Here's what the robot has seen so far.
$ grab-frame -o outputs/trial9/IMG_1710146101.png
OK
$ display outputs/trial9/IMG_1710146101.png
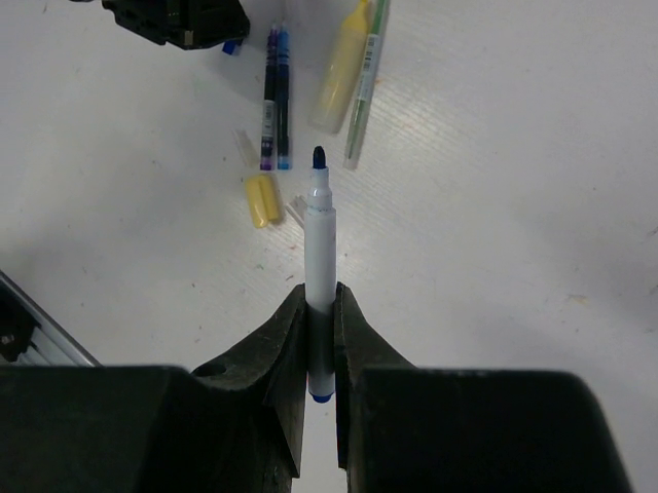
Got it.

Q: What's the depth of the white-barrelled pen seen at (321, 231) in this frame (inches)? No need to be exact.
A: 4
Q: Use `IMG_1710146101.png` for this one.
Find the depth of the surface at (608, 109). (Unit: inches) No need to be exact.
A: 10
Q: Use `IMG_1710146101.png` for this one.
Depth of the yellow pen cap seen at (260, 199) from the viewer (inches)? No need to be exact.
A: 14
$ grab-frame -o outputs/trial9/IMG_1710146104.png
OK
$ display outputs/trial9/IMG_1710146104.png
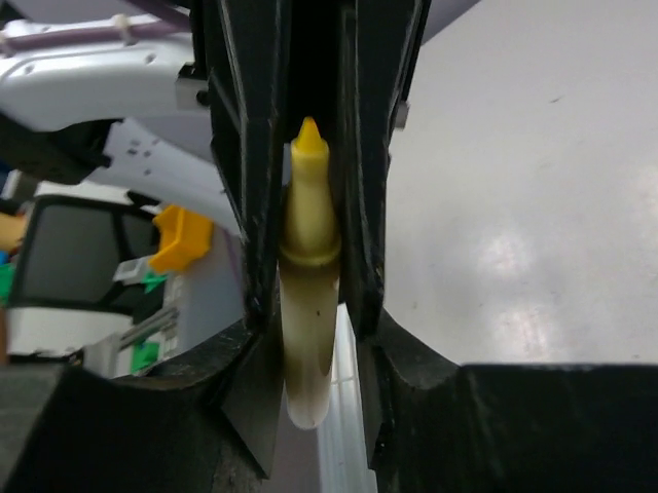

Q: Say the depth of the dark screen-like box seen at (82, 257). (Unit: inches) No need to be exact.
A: 55
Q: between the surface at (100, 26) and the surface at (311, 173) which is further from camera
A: surface at (100, 26)
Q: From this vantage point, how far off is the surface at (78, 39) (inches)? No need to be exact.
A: 10
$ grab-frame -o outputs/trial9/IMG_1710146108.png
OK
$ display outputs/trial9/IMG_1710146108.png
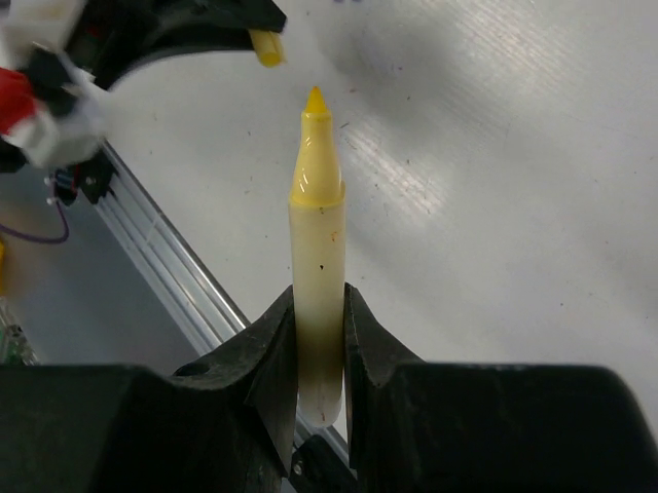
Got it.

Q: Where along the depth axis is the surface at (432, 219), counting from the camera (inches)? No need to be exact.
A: 12
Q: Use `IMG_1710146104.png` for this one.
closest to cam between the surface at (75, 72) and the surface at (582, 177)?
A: surface at (75, 72)
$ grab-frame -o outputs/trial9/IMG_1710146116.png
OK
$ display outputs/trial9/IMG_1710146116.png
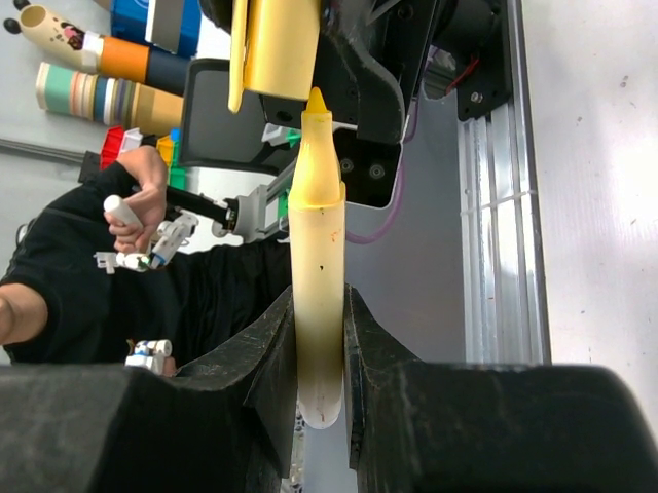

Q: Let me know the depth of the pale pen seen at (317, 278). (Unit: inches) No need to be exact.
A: 4
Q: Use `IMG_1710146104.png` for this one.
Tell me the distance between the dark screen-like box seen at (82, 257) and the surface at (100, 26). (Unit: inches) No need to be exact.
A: 53
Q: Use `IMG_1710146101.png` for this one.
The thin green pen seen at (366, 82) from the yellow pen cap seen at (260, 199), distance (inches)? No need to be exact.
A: 5
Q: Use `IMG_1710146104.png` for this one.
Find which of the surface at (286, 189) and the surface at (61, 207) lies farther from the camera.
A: surface at (61, 207)
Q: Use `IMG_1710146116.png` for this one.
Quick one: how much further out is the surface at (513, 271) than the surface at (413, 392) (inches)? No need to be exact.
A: 14
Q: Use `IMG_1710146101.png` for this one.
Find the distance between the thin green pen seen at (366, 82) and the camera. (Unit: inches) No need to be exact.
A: 12
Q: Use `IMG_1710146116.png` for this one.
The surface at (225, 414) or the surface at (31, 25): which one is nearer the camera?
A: surface at (225, 414)
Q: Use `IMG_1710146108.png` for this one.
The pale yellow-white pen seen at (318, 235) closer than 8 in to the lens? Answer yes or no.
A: Yes.
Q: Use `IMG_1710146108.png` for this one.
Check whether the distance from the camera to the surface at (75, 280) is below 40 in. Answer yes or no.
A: Yes.
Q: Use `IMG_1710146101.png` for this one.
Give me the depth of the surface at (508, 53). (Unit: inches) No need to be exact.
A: 11
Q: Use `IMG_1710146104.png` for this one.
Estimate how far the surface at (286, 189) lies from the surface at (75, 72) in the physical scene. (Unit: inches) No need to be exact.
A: 10
